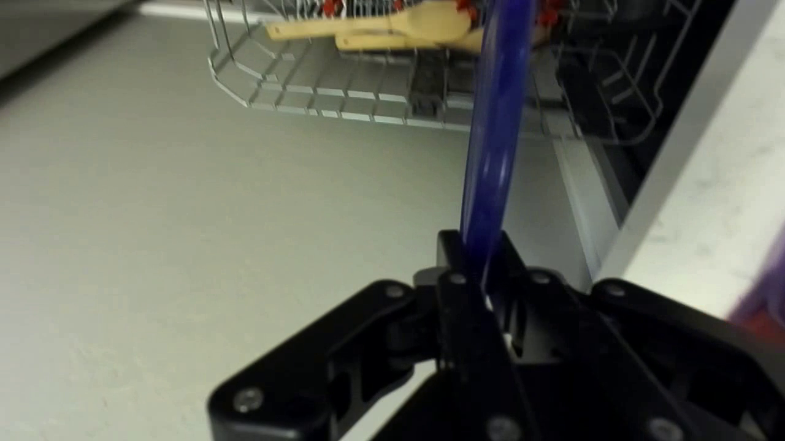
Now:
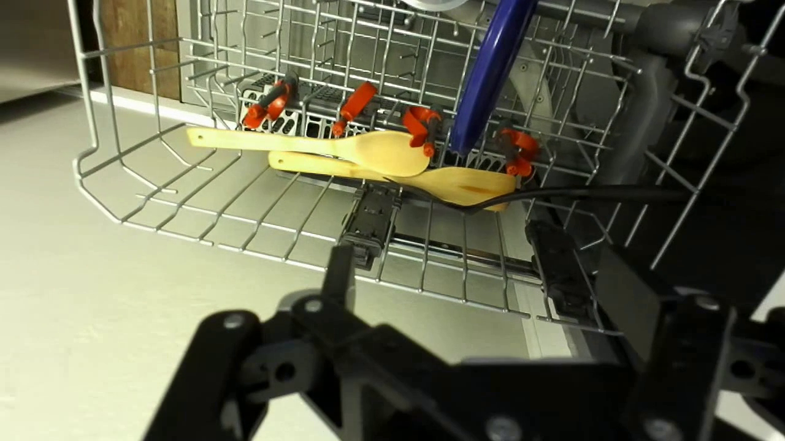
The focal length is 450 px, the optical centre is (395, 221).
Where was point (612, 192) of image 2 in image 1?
[628, 26]
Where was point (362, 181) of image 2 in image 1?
[414, 51]
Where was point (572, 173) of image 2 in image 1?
[594, 16]
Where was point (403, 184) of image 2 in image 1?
[450, 47]
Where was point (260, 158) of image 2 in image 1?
[328, 43]
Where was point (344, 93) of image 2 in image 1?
out of view
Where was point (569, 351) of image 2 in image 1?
[594, 168]
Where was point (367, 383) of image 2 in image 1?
on the gripper
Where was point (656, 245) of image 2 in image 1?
[662, 66]
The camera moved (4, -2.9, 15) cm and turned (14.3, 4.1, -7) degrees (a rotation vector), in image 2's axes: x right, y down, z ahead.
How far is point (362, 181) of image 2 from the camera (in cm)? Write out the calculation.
Match in image 1: (414, 51)
Lens distortion: small
Corrected for the turn = (414, 51) rotated by (-14.3, -4.1, 7) degrees = (394, 172)
Disparity in x = 394 - 362 = 32 px
Pixels from centre = 394 - 395 = -1 px
Depth = (focal length · move right - pixels from centre · move ahead) / disparity = (450 · 4 - (-1) · 15) / 32 = (1800 - (-15)) / 32 = 1815 / 32 = 56.7 cm
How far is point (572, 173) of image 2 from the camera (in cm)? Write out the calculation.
Match in image 1: (594, 16)
Lens distortion: small
Corrected for the turn = (594, 16) rotated by (-14.3, -4.1, 7) degrees = (559, 164)
Disparity in x = 559 - 572 = -13 px
Pixels from centre = 559 - 395 = 164 px
Depth = (focal length · move right - pixels from centre · move ahead) / disparity = (450 · 4 - 164 · 15) / (-13) = (1800 - 2460) / (-13) = -660 / (-13) = 50.8 cm
